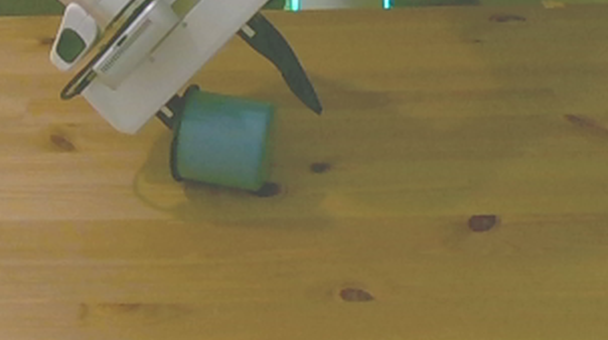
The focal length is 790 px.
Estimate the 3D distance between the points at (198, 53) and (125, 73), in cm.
7.0
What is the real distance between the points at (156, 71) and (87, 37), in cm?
6.5
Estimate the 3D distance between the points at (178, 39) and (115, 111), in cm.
9.4
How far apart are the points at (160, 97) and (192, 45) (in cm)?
6.0
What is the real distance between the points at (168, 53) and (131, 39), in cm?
3.3
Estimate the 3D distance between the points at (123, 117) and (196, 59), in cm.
9.1
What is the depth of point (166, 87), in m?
0.679
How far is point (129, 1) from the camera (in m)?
0.631
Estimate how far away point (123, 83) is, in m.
0.687
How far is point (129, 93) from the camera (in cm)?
68.9
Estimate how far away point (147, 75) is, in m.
0.678
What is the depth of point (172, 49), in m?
0.663
